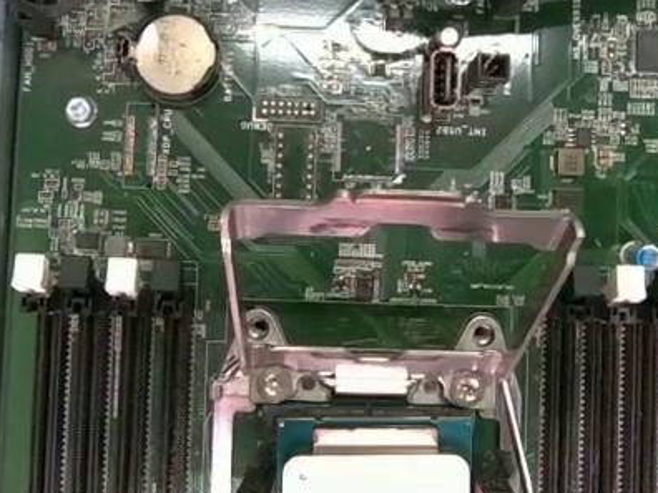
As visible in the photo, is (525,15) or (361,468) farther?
(525,15)

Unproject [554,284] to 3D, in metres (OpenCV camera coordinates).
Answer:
(0.057, 0.010, 0.167)

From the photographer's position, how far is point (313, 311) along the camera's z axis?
16.7 cm

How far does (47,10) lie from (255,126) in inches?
2.16

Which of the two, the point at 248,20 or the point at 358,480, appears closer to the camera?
the point at 358,480

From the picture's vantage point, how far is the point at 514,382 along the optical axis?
16.6cm

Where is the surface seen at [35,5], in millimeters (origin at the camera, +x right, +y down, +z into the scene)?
(-68, -56, 151)

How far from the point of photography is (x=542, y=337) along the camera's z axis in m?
0.168

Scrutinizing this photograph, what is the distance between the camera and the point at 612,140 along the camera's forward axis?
16.9 cm

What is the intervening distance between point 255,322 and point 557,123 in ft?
0.304

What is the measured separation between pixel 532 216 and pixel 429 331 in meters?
0.039

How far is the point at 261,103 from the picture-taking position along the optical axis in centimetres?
16.7

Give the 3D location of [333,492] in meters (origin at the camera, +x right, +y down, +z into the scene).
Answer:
(0.001, 0.053, 0.145)

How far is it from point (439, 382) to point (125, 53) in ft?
0.366

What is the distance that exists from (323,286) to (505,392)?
0.052 metres

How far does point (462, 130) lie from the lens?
168 mm

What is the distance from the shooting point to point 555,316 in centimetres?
16.7

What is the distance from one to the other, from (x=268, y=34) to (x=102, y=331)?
0.085 metres

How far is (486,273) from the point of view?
0.548 feet

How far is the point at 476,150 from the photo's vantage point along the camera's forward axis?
0.551 feet
